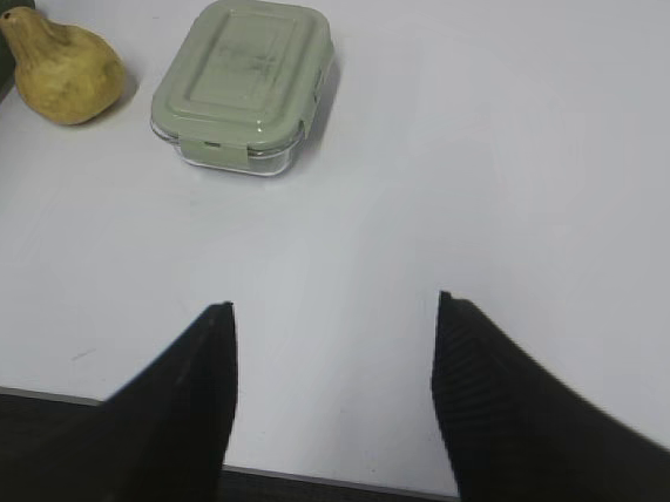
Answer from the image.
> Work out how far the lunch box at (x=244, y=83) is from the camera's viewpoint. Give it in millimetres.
Close to 383 mm.
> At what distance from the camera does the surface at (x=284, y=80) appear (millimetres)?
Depth: 383 mm.
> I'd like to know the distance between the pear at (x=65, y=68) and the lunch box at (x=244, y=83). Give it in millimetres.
Somewhere around 130 mm.
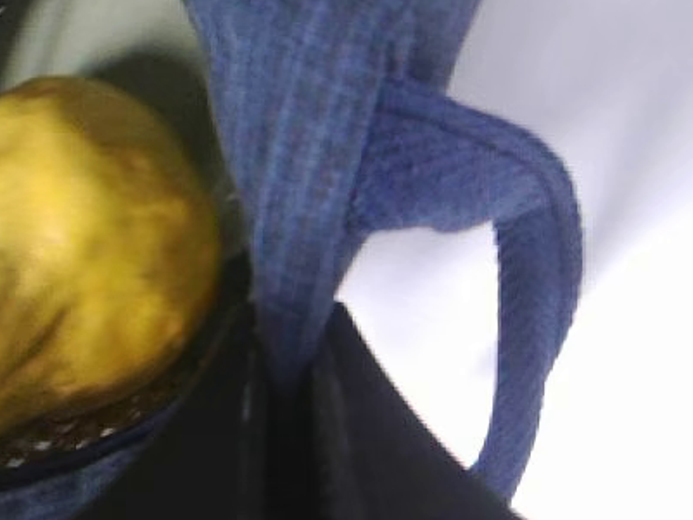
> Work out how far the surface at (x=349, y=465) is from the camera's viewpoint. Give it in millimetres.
Close to 80 mm.
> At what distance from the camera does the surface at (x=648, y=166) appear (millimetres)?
Depth: 259 mm.
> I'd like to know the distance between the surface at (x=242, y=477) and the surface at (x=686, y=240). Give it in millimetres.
Somewhere around 213 mm.
